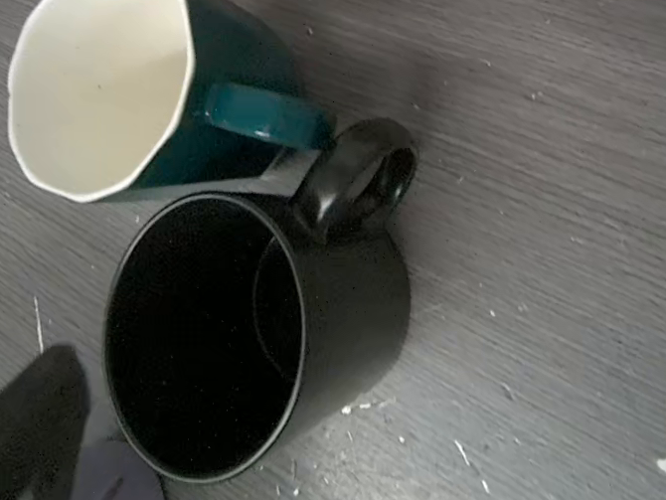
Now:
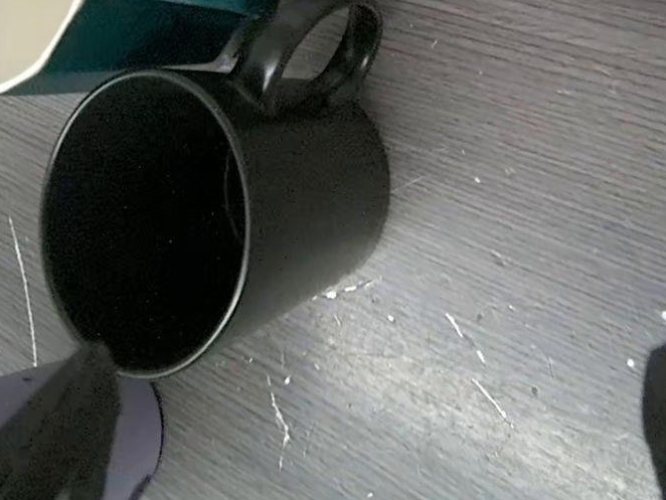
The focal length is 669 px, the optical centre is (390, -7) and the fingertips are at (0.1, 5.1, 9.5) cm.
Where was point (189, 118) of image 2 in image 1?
[241, 236]
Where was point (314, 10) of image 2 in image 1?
[367, 151]
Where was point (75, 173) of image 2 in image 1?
[139, 280]
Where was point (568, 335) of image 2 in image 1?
[568, 474]
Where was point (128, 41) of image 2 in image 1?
[198, 160]
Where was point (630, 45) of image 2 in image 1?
[638, 204]
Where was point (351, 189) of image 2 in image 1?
[379, 313]
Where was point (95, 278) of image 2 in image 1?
[150, 385]
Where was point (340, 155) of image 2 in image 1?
[375, 282]
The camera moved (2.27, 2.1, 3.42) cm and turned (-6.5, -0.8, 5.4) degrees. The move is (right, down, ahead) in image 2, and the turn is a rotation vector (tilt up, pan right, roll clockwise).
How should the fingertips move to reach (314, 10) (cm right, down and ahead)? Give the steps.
Match in image 1: (367, 151)
Lens distortion: small
Without the rotation = (367, 151) rotated by (6.5, 0.8, -5.4) degrees = (388, 74)
Shift in x = 388 - 314 = 74 px
Pixels from centre = 388 - 390 = -2 px
Depth = (focal length * move right - pixels from centre * move ahead) / shift = (669 * 2.27 - (-2) * 3.42) / 74 = (1518.63 - (-6.84)) / 74 = 1525.47 / 74 = 20.6 cm
Right of the camera = (x - centre x) * depth / focal length = (314 - 390) * 20.6 / 669 = -2.3 cm
Down from the camera = (y - centre y) * depth / focal length = (10 - (-7)) * 20.6 / 669 = 0.5 cm
Offset = (right, down, depth) - fingertips = (-2.3, 0.5, 20.6) - (0.1, 5.1, 9.5) = (-2.4, -4.6, 11.1) cm
Would the fingertips close on that exact spot? no
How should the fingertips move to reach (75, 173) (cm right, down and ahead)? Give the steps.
Match in image 1: (139, 280)
Lens distortion: small
Without the rotation = (139, 280) rotated by (6.5, 0.8, -5.4) degrees = (183, 213)
Shift in x = 183 - 75 = 108 px
Pixels from centre = 183 - 390 = -207 px
Depth = (focal length * move right - pixels from centre * move ahead) / shift = (669 * 2.27 - (-207) * 3.42) / 108 = (1518.63 - (-707.94)) / 108 = 2226.57 / 108 = 20.6 cm
Right of the camera ~ -9.7 cm
Down from the camera ~ 5.2 cm
Offset = (right, down, depth) - fingertips = (-9.7, 5.2, 20.6) - (0.1, 5.1, 9.5) = (-9.8, 0.1, 11.1) cm
Would the fingertips close on that exact spot? no
